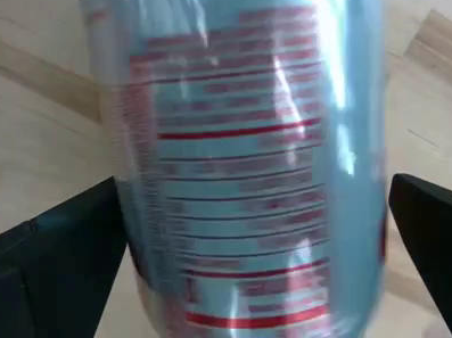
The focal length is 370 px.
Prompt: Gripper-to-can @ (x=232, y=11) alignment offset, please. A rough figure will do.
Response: Left by 0 inches / up by 2 inches.

